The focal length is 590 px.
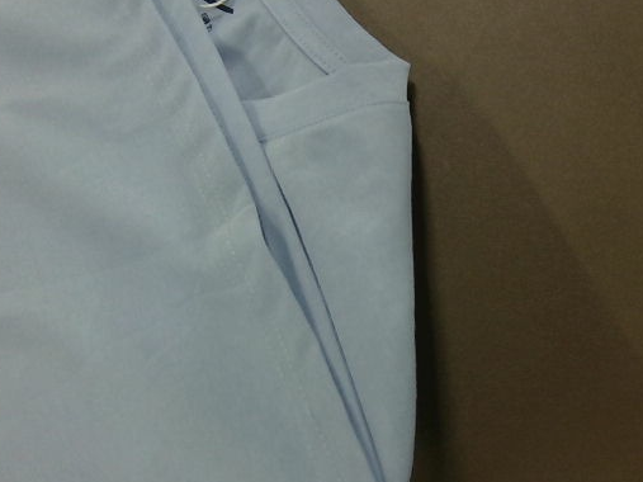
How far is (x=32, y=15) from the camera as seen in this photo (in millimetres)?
288

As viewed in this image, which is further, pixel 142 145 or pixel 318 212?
pixel 142 145

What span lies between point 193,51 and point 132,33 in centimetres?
3.4

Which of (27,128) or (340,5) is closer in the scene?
(340,5)

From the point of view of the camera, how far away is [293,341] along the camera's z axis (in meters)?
0.210

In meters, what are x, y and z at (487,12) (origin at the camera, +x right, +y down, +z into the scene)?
(0.062, -0.086, 0.213)

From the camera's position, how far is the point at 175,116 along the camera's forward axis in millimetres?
250

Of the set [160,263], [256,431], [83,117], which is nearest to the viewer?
[256,431]

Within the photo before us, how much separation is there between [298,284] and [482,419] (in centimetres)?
7.8

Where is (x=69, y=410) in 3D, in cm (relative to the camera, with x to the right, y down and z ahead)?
(-10.4, 7.0, 25.0)

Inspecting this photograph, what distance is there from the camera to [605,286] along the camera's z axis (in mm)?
190

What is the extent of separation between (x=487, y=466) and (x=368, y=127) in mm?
126

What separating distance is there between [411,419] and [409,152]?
3.61 inches

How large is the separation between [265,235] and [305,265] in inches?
0.83

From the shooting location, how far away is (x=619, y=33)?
0.197m

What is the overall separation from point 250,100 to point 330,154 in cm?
4.5

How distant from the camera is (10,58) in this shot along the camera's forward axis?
0.289 metres

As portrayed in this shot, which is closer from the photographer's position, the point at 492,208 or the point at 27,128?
the point at 492,208

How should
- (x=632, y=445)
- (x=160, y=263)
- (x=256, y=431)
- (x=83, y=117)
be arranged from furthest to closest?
(x=83, y=117) > (x=160, y=263) > (x=256, y=431) > (x=632, y=445)

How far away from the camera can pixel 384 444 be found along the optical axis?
0.584 feet

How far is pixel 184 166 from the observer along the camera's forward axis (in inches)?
9.63

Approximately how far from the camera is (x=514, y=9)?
210 millimetres

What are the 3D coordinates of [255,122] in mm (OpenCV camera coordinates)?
(-27, -48, 236)
